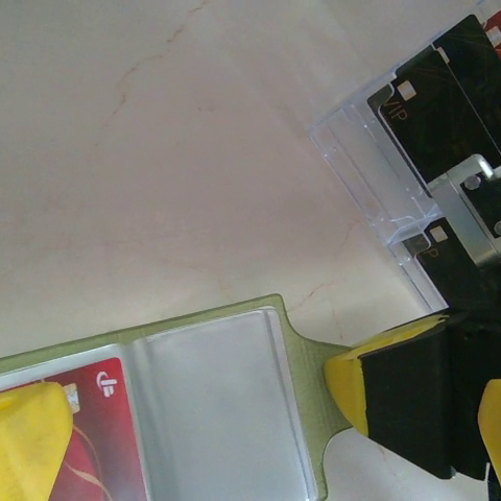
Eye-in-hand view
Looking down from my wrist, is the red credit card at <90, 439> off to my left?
Yes
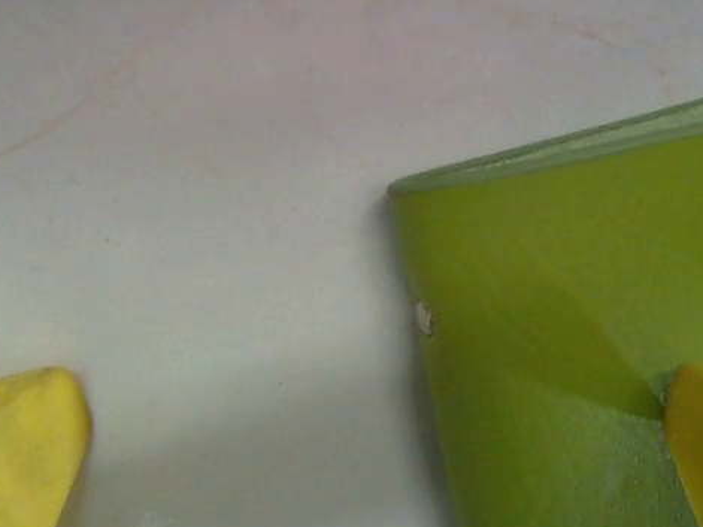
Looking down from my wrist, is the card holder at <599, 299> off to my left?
No
